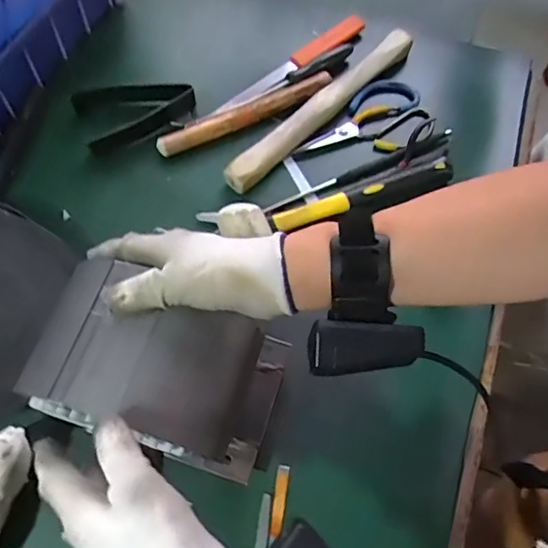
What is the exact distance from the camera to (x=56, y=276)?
0.552 m

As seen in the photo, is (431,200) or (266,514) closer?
(431,200)

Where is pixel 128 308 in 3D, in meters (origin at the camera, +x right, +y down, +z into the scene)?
(-0.092, 0.022, 0.339)

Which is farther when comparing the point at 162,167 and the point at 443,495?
the point at 162,167

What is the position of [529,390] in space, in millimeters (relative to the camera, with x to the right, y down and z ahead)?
(685, 311, 1419)

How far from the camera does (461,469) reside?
537 mm

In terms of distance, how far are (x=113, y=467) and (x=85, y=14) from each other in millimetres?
621

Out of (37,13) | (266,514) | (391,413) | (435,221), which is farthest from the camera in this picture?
(37,13)

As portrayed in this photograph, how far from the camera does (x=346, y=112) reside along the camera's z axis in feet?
2.380

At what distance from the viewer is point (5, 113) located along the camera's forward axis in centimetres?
63.8

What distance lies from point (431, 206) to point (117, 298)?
0.205m

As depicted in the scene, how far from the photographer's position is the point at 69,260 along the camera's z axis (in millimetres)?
561

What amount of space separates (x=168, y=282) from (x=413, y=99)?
0.523m

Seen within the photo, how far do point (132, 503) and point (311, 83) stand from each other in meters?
0.579

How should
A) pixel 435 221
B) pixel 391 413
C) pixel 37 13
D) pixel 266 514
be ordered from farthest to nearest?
1. pixel 37 13
2. pixel 391 413
3. pixel 266 514
4. pixel 435 221

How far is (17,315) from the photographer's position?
21.01 inches

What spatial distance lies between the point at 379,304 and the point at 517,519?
0.532 metres

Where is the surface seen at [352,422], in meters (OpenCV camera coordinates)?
(0.080, 0.151, 0.545)

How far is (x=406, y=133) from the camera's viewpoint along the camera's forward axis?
70.9 cm

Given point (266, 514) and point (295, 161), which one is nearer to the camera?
point (266, 514)

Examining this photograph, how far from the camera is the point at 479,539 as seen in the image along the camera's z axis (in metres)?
0.896

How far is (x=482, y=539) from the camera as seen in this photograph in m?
0.889
